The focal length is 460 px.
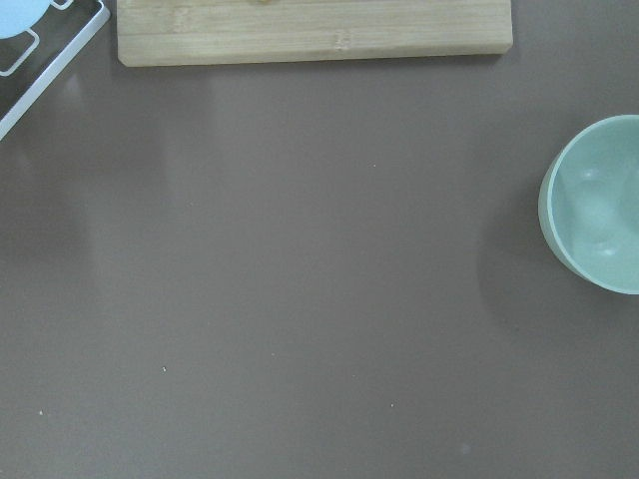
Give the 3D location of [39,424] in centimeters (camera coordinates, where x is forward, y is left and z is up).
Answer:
(38.7, 23.5, -15.3)

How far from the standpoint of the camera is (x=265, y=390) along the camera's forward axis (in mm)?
392

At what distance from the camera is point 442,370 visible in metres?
0.396

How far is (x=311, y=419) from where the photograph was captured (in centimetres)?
39.2

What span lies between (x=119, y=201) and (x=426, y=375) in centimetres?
30.0

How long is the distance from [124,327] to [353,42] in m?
0.306

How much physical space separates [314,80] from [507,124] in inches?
6.76

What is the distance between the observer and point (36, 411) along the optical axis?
1.270 feet

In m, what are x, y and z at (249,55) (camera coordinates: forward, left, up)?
(0.385, 0.059, 0.155)

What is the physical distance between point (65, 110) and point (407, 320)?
1.122ft

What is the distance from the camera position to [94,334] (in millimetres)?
390

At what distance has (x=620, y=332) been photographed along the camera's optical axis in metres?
0.400

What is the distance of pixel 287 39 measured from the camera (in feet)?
1.261

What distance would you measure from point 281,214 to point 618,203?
0.291 metres

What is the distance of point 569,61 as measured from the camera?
40.5 cm

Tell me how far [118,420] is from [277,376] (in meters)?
0.137

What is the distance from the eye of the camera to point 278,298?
39.4 cm

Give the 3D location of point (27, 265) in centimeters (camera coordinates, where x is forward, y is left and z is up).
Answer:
(39.0, 24.6, -2.0)
